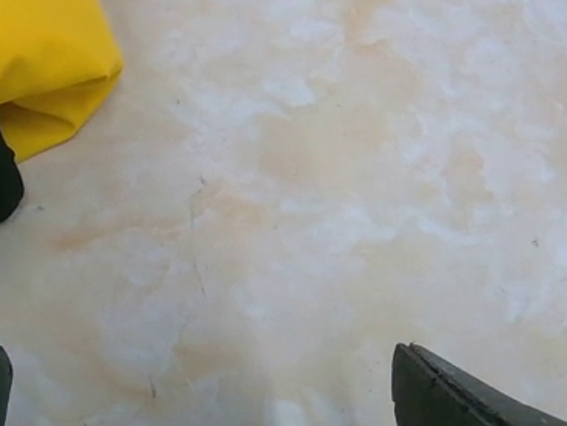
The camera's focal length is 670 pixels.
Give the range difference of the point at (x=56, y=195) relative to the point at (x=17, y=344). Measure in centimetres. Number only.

3.1

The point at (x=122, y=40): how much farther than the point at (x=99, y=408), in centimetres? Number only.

8.2

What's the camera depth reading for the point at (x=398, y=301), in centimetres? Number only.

21.9

